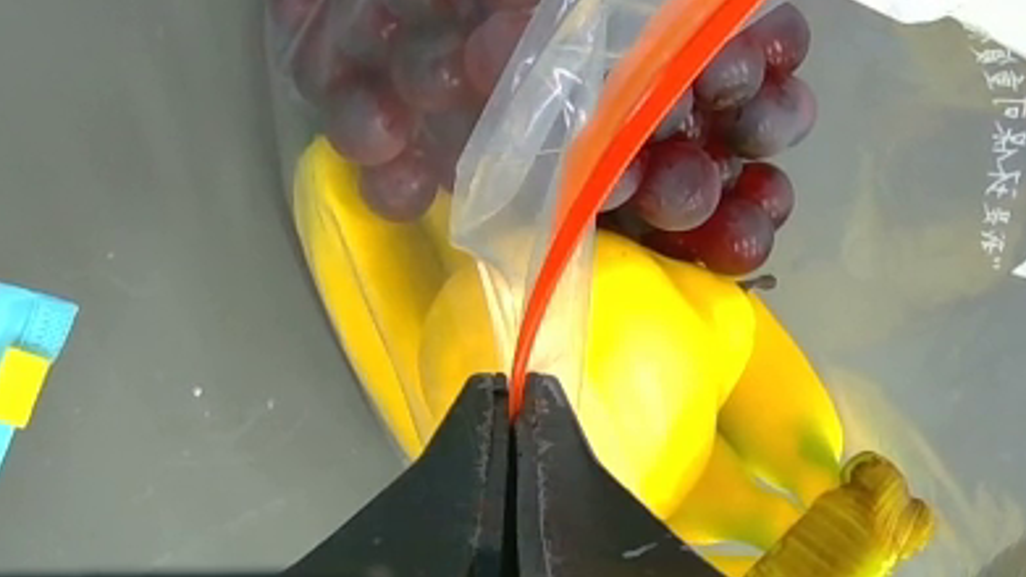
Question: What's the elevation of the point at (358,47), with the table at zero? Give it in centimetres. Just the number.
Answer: 2.7

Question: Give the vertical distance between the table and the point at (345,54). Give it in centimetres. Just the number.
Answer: 2.4

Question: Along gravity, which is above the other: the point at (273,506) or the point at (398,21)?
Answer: point at (398,21)

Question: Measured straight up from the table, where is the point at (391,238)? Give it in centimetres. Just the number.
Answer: 4.1

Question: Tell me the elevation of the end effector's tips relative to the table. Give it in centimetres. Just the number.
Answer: 16.4

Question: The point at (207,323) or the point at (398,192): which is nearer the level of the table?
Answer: point at (207,323)

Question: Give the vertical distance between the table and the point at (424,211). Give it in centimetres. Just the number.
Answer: 4.8

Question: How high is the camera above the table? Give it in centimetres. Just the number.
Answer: 29.6

